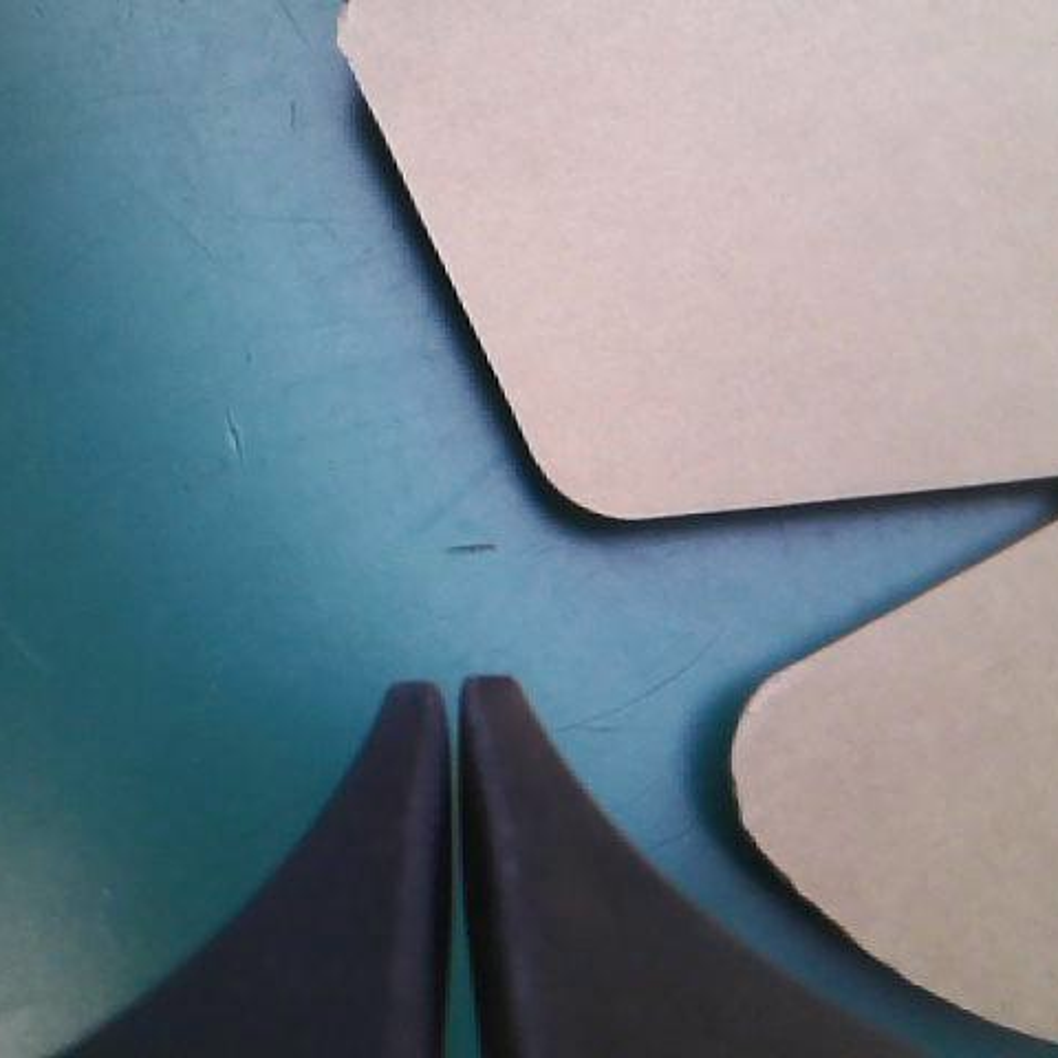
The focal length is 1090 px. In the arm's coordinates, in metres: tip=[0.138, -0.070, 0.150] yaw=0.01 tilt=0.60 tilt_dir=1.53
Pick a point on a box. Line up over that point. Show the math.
Box: at (783, 243)
Going straight down, the gripper lands at: (441, 750)
Offset right in the image ~ 0.072 m
Offset up in the image ~ 0.098 m
Image right, in the arm's axes = (cos(yaw), sin(yaw)) = (cos(0.01), sin(0.01)) = (1.000, 0.010)
Image up, in the arm's axes = (-sin(yaw), cos(yaw)) = (-0.010, 1.000)
Move = offset right * image right + offset up * image up = 0.072 * (1.000, 0.010) + 0.098 * (-0.010, 1.000) = (0.071, 0.099) m
New position = tip + move = (0.138, -0.070) + (0.071, 0.099) = (0.209, 0.029) m
Distance to move = sqrt(0.071**2 + 0.099**2) = 0.122 m
Lined up before moving (within 0.02 m)? 0.122 >= 0.02, so no
